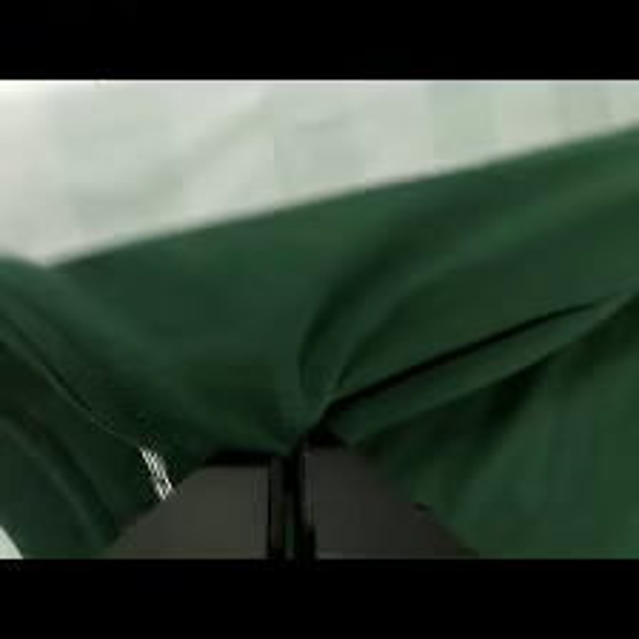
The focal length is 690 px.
Give me the range from the camera to pixel (375, 181). (in centimetres) Number only. 28.6
From pixel (312, 138), how far is pixel (446, 152)? (in centimetres) Number only. 6.7
Guess how far pixel (446, 152) is from the lens. (in centimetres) Number only. 30.2
How much further from the lens than pixel (138, 129) is pixel (526, 129)? (in centimetres) Number only. 8.4
I'd like the distance from the camera to pixel (312, 138). (in centimetres) Number only. 27.1
Depth of pixel (346, 155) from the viewer? (in centimetres) Number only. 27.9
Depth to pixel (466, 146), please. (in centimetres) Number only. 30.7
